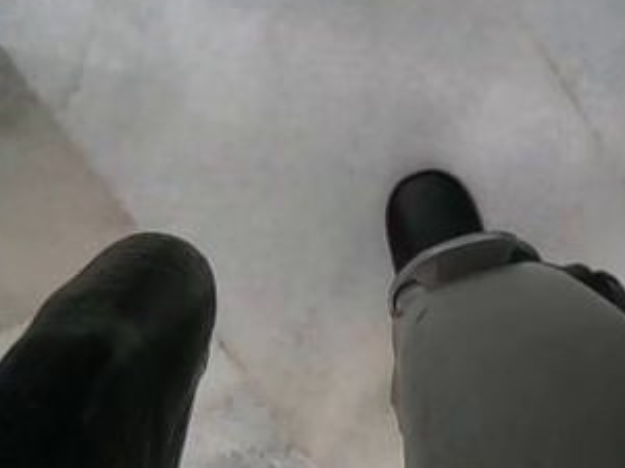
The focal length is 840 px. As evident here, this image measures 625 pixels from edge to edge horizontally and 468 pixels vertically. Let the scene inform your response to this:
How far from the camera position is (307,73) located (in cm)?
58.9

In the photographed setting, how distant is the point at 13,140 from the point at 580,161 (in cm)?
40.0

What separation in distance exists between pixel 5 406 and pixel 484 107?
54.2 centimetres

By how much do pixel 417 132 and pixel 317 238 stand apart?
10.3cm

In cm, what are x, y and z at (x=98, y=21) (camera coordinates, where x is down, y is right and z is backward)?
(-14.6, -14.4, -60.1)

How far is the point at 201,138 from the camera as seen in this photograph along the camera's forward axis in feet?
1.98

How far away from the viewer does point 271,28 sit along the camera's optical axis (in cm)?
58.7

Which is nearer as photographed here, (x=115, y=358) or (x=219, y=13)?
(x=115, y=358)

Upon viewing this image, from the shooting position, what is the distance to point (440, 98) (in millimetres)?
583

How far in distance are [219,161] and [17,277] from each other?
0.17m

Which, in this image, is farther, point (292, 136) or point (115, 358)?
point (292, 136)

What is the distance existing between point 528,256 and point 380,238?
10.18 inches

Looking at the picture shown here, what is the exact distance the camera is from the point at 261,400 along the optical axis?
2.039 feet

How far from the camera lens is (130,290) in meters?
0.09

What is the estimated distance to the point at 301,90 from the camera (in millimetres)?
591

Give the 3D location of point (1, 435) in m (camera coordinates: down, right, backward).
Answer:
(0.015, -0.023, -0.066)

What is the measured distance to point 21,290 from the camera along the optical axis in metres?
0.64

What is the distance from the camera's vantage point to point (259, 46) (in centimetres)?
59.0

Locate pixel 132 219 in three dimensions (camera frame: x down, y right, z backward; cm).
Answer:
(-1.0, -12.4, -61.6)

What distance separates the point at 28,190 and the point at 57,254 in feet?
0.16
